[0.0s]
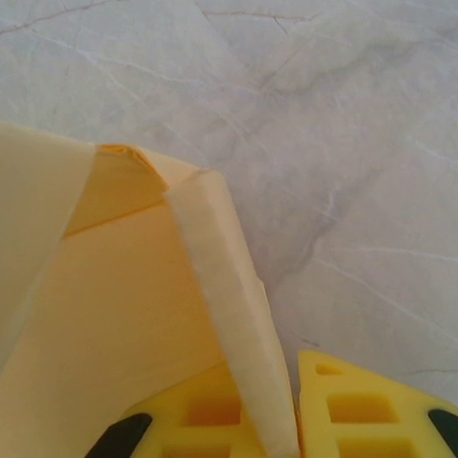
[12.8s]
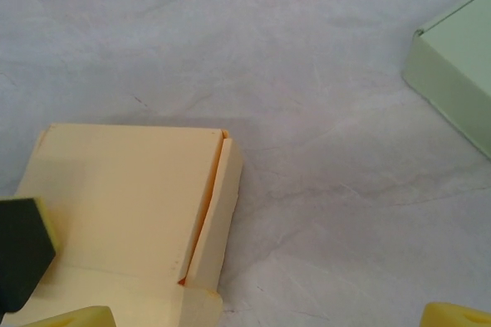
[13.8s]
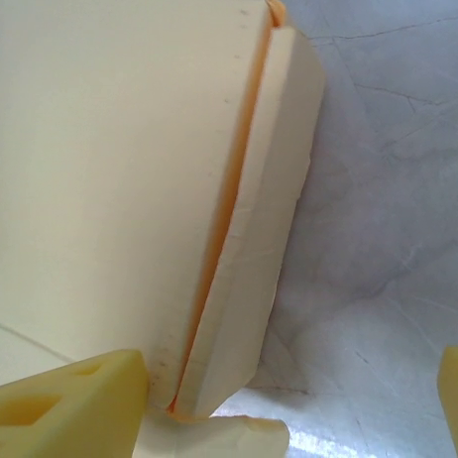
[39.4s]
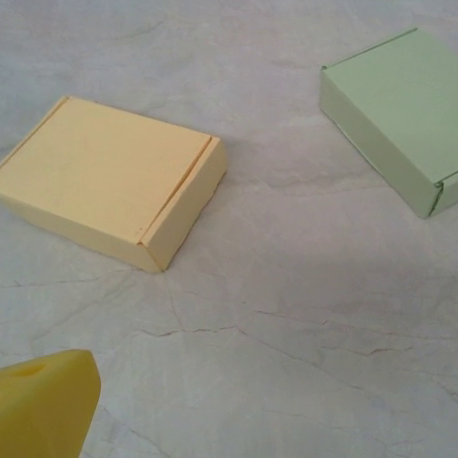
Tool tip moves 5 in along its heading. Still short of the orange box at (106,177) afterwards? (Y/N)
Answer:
Y
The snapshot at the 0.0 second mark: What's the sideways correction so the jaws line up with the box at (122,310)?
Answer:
left 1.6 in
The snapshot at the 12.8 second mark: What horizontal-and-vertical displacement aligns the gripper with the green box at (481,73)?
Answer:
right 5.0 in, up 2.2 in
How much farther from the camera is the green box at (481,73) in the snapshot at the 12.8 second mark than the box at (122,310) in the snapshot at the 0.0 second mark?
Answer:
3.9 in
